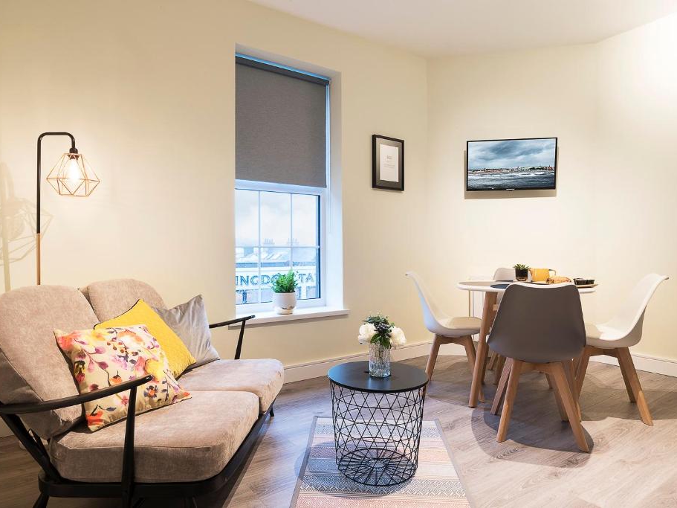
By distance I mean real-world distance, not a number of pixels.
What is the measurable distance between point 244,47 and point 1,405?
2.85 m

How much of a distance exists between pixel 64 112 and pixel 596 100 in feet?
14.4

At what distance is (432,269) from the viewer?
4.70 m

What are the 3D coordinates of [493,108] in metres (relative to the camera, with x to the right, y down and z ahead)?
(1.49, -1.40, 4.60)

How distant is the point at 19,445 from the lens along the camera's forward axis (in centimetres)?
246

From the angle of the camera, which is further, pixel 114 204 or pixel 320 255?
pixel 320 255

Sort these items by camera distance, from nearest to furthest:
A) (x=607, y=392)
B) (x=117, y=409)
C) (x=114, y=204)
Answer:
(x=117, y=409) → (x=114, y=204) → (x=607, y=392)

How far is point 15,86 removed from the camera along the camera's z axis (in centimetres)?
259

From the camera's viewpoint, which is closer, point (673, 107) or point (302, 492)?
point (302, 492)

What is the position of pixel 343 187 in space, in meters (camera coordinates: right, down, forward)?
(0.04, -0.57, 4.05)

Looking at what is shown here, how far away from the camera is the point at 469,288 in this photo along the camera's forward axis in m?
3.11

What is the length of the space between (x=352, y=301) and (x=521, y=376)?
152 cm

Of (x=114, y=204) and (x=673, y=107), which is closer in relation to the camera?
(x=114, y=204)

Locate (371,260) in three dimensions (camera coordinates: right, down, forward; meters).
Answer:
(0.30, 0.06, 4.24)

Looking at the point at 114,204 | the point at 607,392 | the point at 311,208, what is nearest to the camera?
the point at 114,204

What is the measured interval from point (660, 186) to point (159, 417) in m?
4.25

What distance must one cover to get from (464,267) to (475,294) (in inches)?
11.9

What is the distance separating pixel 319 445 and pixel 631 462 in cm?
154

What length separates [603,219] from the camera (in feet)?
14.4

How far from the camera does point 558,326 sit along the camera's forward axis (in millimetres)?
2508

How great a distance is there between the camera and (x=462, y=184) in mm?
4663

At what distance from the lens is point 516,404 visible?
10.5ft

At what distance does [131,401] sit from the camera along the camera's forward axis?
1575 mm
